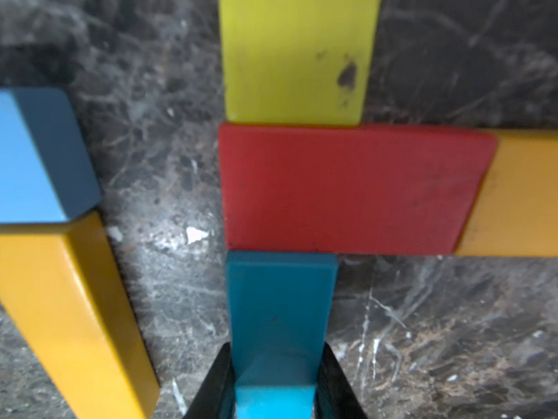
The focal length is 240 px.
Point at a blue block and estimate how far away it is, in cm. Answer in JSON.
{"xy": [280, 292], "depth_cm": 6.6}
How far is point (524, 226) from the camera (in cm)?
6.1
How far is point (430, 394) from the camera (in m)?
0.115
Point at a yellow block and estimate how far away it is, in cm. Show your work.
Position in the image: (297, 62)
Edges: (222, 63), (370, 63)
Size in the image = 370 - 222 = 148 px
Physical size ≈ 2.9 cm
Depth = focal length · physical size / size in the image = 240 · 2.9 / 148 = 4.7 cm
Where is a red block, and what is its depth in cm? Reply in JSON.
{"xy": [351, 189], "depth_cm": 5.7}
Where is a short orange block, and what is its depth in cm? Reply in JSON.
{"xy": [545, 194], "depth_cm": 5.7}
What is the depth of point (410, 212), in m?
0.059
